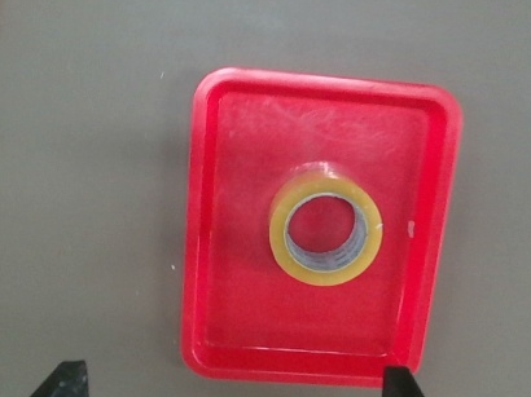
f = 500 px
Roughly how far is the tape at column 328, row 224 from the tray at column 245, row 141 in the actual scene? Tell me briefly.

Straight-line distance, the tape to the tray: 12.7 centimetres.

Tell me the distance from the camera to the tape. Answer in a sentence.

Along the camera's viewing axis, the tape is 54.6 centimetres out.

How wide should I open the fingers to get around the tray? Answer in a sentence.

Edge to edge, the tray spans 27.0 centimetres.

